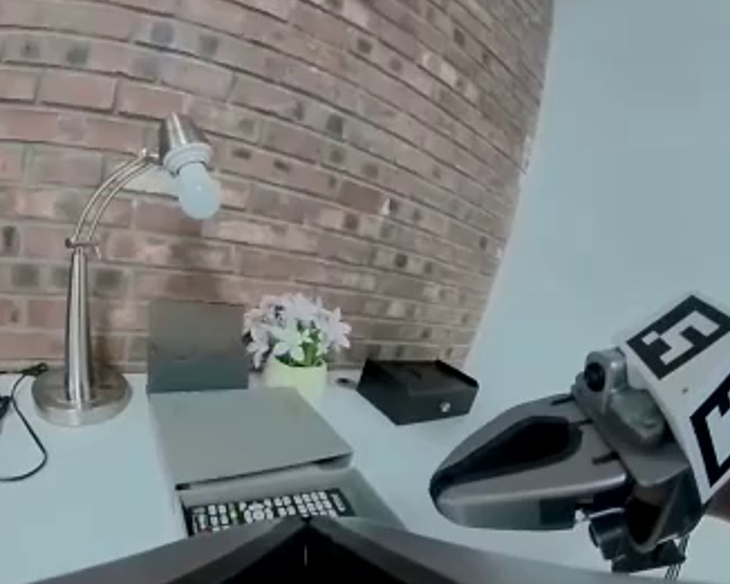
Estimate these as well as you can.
the spot at pixel <50, 515> vs the spot at pixel <97, 110> farther: the spot at pixel <97, 110>
depth at the spot at pixel <27, 182>: 353 mm
closer to camera (the spot at pixel <357, 265> vs the spot at pixel <431, 309>): the spot at pixel <357, 265>
the spot at pixel <386, 70> ↔ the spot at pixel <357, 265> distance: 427 mm
distance between the spot at pixel <50, 515> and the spot at pixel <97, 110>: 553 mm
